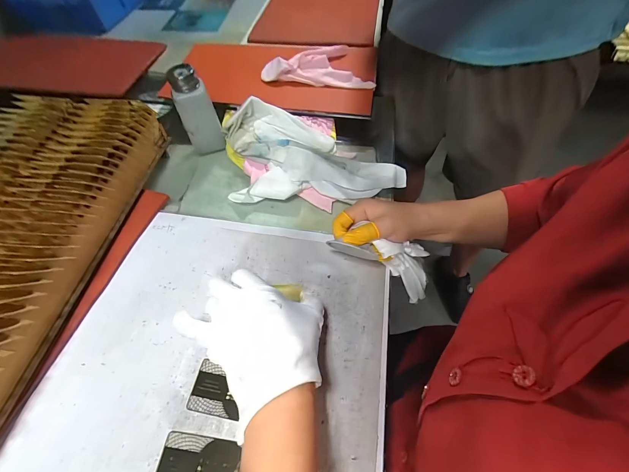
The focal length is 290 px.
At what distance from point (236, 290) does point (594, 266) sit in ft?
0.839

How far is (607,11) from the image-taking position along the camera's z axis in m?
0.426

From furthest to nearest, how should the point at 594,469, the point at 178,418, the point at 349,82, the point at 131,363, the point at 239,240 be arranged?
the point at 349,82 > the point at 239,240 > the point at 131,363 > the point at 178,418 > the point at 594,469

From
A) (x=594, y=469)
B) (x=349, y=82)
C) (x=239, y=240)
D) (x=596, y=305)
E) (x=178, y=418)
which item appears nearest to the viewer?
(x=594, y=469)

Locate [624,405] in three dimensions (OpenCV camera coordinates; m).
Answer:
(0.133, 0.073, 0.123)

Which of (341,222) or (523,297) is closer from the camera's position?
(523,297)

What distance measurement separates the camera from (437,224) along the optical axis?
1.140ft

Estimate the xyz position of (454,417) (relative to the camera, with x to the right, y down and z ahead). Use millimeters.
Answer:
(89, 117, 184)

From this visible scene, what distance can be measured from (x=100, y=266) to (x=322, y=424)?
0.331 m

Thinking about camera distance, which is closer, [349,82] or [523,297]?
[523,297]

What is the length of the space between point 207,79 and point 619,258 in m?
0.845

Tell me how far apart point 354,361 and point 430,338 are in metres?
0.174

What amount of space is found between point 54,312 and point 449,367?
405mm

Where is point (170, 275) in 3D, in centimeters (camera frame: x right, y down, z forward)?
(-18.7, 5.1, 37.3)

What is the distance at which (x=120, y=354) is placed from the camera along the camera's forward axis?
0.320m

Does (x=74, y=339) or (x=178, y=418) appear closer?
(x=178, y=418)

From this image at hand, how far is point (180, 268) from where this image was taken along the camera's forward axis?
380 mm

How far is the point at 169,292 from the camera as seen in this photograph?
360 millimetres

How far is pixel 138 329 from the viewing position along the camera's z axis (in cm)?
33.5

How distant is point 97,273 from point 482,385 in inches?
16.78

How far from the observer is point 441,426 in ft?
0.629

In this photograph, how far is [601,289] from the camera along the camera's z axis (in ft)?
0.513

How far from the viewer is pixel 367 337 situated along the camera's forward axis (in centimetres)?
32.1
